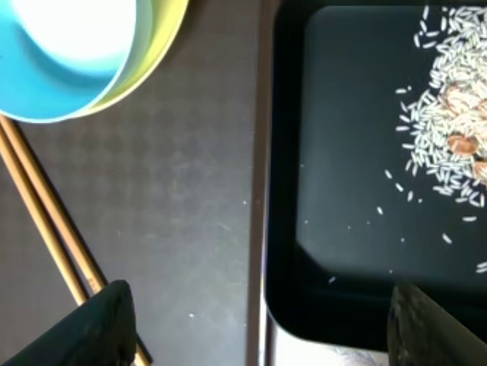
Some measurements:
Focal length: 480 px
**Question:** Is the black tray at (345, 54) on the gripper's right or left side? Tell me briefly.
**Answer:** right

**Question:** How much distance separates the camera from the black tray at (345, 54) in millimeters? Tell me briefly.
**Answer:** 261mm or so.

